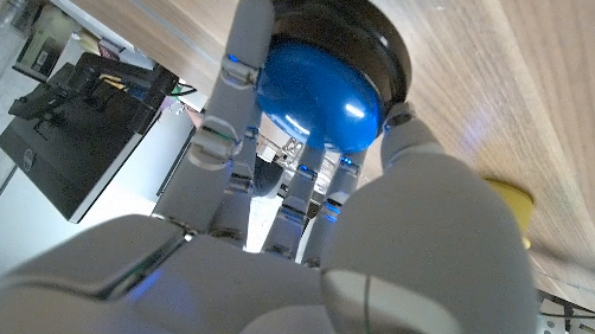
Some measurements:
the depth at the point at (45, 58)? I need it in m. No need to be exact.
0.95 metres.
Judge whether the point at (62, 227) lies more than 4 metres away from the camera.
No.
Depth reading at the point at (589, 252)? I need it in m. No need to be exact.
0.29 metres.
Which sits further from the lens, the point at (44, 113) or the point at (482, 165)?
The point at (44, 113).
the depth at the point at (147, 34)? I need it in m. No need to be exact.
0.48 metres.
what is distance between the point at (165, 130) and the point at (482, 165)
I need it in m. No need to be exact.
2.41 metres.
what's the real distance the point at (147, 34) to the point at (62, 227)
I need it in m. No need to be exact.
2.19 metres.
How far away from the viewer does the point at (165, 130) sit? I need it in m. No need to be exact.
2.29 metres.
